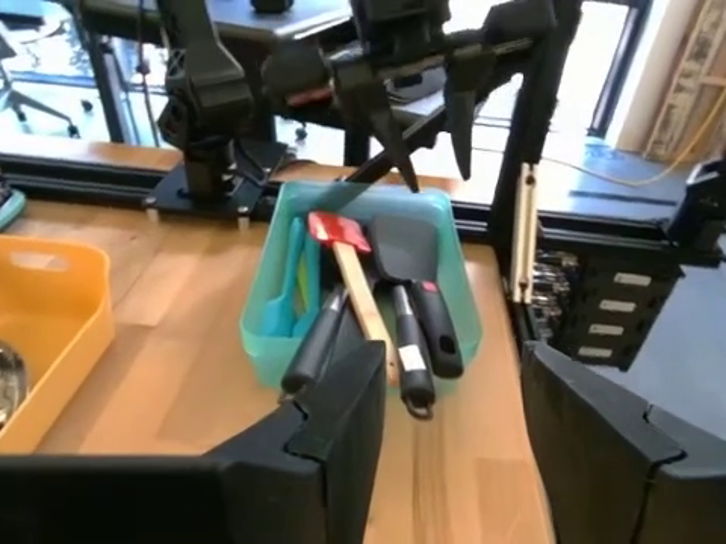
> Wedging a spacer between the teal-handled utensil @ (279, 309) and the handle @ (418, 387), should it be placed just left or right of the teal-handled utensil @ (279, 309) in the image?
Right.
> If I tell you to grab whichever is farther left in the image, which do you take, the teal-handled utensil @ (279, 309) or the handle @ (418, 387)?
The teal-handled utensil.
